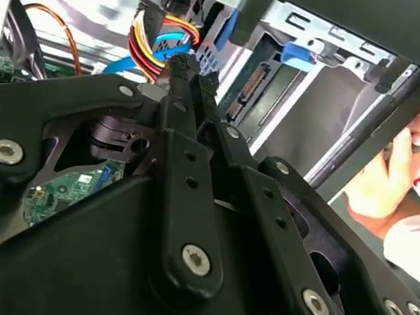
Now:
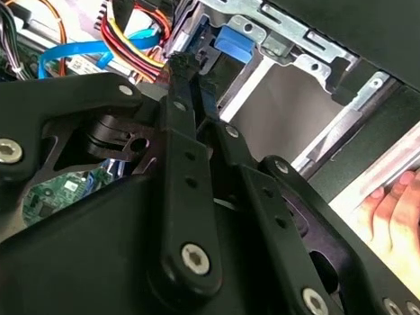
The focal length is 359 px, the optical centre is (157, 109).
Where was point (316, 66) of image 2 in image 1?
[359, 64]
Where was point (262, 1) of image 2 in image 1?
[332, 25]
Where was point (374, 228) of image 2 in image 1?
hidden
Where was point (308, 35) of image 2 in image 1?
[364, 46]
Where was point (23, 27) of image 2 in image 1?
hidden
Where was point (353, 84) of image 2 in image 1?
[391, 76]
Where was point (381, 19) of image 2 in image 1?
out of view
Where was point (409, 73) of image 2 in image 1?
out of view
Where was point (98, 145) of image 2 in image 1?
on the gripper
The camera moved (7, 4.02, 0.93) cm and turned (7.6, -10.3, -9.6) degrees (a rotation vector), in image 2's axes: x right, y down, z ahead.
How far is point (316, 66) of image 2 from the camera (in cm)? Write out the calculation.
In image 1: (359, 64)
Lens distortion: small
With the camera's turn undone = (359, 64) rotated by (-7.6, 10.3, 9.6) degrees = (455, 154)
Shift in x = 455 - 316 = 139 px
Pixels from centre = 455 - 157 = 298 px
Depth = (focal length × move right - pixels from centre × move ahead) / shift = (359 × 7 - 298 × 0.93) / 139 = (2513 - 277.14) / 139 = 2235.86 / 139 = 16.1 cm
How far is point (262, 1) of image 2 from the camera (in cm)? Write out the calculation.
In image 1: (332, 25)
Lens distortion: small
With the camera's turn undone = (332, 25) rotated by (-7.6, 10.3, 9.6) degrees = (425, 106)
Shift in x = 425 - 262 = 163 px
Pixels from centre = 425 - 157 = 268 px
Depth = (focal length × move right - pixels from centre × move ahead) / shift = (359 × 7 - 268 × 0.93) / 163 = (2513 - 249.24) / 163 = 2263.76 / 163 = 13.9 cm
